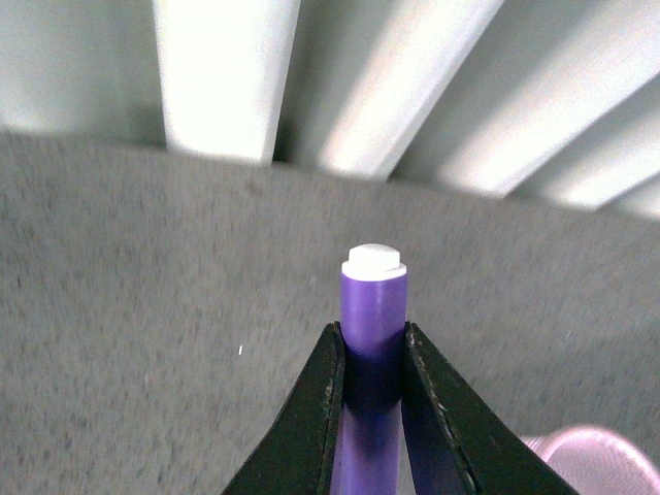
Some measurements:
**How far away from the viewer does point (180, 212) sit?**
I'd say 34.0 centimeters.

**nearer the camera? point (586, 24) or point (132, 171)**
Point (586, 24), it seems.

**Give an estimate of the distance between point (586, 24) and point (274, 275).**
approx 27.0 centimeters

